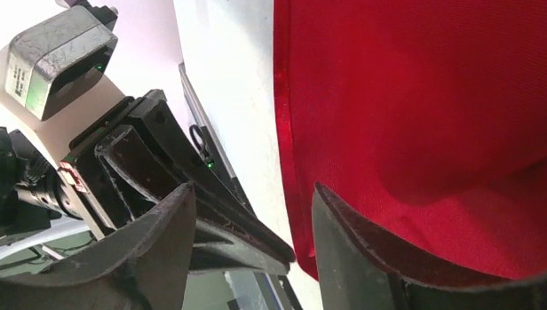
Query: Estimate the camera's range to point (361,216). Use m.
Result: 0.108 m
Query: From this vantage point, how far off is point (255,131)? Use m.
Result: 0.360 m
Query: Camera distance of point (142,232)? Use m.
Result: 0.093 m
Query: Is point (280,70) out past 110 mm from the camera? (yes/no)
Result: yes
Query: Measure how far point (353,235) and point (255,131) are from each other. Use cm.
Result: 27.2 cm
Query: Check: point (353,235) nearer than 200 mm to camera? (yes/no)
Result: yes
